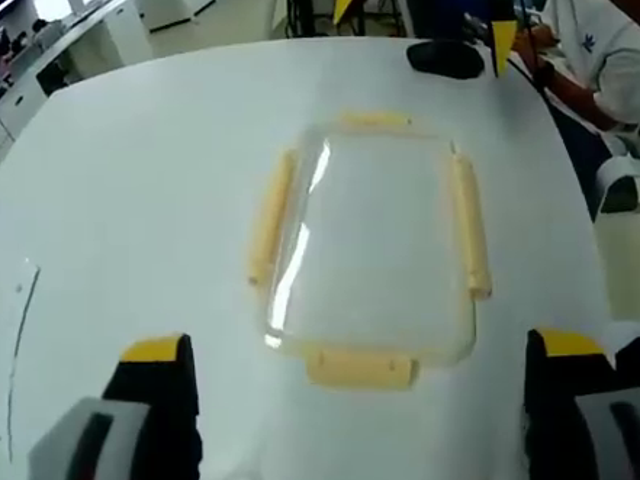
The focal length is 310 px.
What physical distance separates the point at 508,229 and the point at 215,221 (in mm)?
235

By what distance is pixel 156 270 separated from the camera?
23.3cm

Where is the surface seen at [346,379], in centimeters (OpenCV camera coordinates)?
(1.4, 8.6, 17.3)

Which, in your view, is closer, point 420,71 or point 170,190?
point 170,190

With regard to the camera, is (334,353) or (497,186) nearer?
(334,353)

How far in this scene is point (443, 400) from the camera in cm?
15.6

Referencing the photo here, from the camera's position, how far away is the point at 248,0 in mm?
2759

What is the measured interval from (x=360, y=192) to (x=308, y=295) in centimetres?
9.2

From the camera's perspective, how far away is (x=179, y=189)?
0.900 ft

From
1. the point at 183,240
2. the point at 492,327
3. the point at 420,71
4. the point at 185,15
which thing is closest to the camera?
the point at 492,327

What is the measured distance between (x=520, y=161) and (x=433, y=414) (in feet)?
0.733

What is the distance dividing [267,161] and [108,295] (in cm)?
19.9

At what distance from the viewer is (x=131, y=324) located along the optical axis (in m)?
0.212

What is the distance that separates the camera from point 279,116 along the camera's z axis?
0.302 m

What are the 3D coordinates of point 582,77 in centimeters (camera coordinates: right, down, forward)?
(61.1, -36.1, 43.9)

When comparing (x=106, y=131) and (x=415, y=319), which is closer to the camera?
(x=415, y=319)

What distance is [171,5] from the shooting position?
8.319 ft

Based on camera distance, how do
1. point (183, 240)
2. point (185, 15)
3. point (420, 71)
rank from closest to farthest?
point (183, 240) → point (420, 71) → point (185, 15)

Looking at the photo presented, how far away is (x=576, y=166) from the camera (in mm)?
470

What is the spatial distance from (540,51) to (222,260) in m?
0.945

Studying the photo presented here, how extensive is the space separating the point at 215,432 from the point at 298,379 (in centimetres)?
7.2

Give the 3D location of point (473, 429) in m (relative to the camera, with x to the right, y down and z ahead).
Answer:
(0.086, 0.120, 0.142)

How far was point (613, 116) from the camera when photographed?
405 mm
